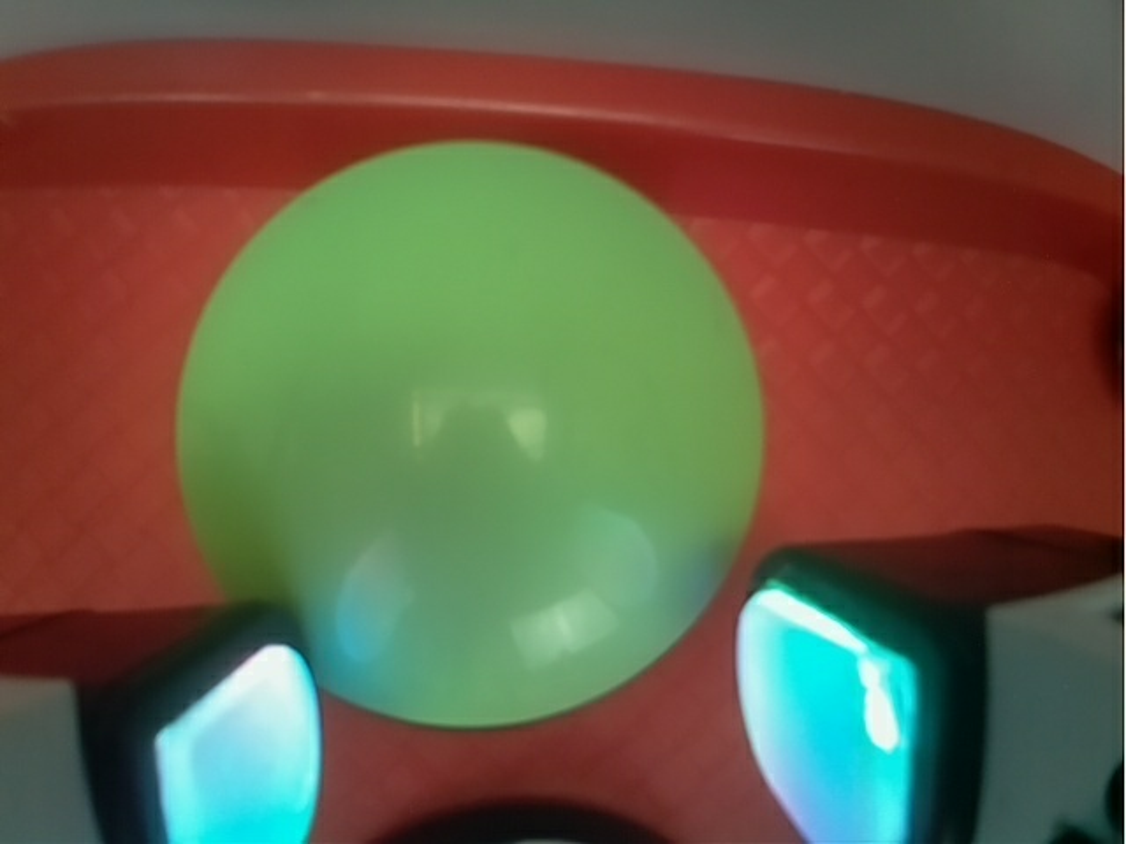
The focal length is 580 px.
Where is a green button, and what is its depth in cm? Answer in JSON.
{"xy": [467, 403], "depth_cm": 6.6}
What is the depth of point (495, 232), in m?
0.069
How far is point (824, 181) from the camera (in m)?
0.099
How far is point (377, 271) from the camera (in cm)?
6.7
